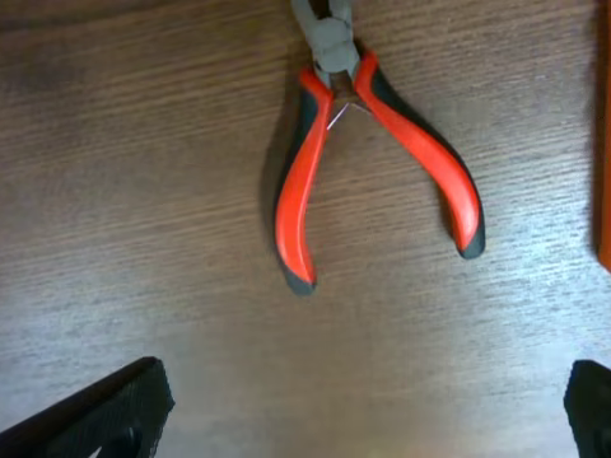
is it lined up with the pliers at (329, 32) within 0.032 m or not
Yes or no? no
Tell me how far into the scene the pliers at (329, 32) sits, measured from the camera. around 0.121 m
